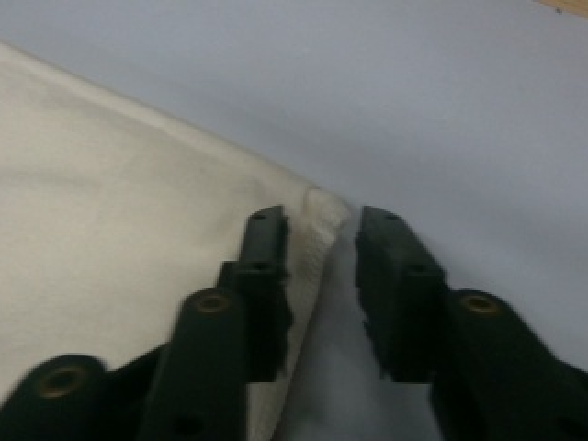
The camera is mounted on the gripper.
Measured from the camera, the farther of the spot at pixel (203, 79) and the spot at pixel (179, 226) is the spot at pixel (203, 79).
Measured from the camera, the spot at pixel (52, 138) is 12.1 centimeters away.
Of the two, the spot at pixel (245, 111) and the spot at pixel (326, 397), the farther is the spot at pixel (245, 111).
In camera coordinates, the spot at pixel (17, 129) has a depth of 12.2 centimeters.
Looking through the camera, the spot at pixel (67, 239) is about 10.4 centimeters away.
Between the spot at pixel (203, 79) and the spot at pixel (17, 129), the distance is 6.2 centimeters.
